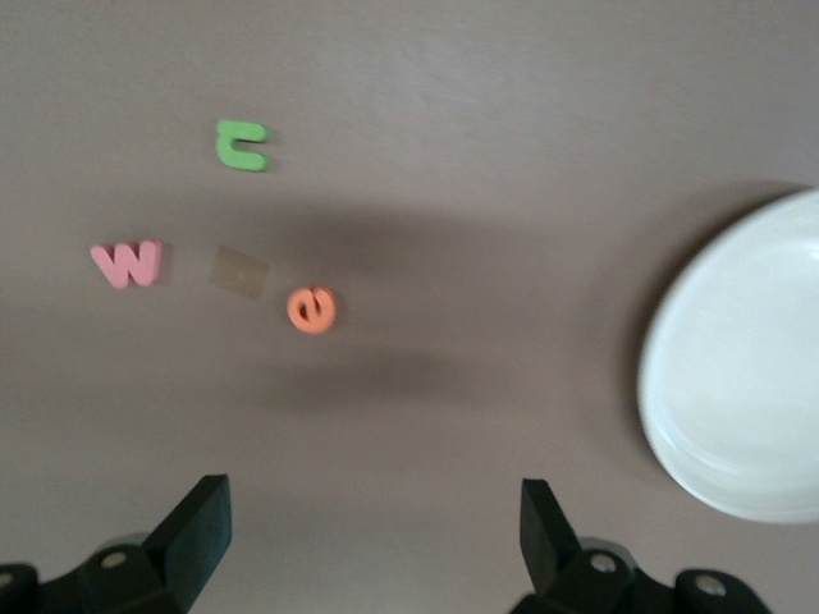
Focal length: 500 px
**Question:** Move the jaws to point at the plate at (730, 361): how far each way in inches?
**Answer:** Pointing the fingers straight at the plate calls for a shift of 7.8 inches to the right and 0.6 inches up.

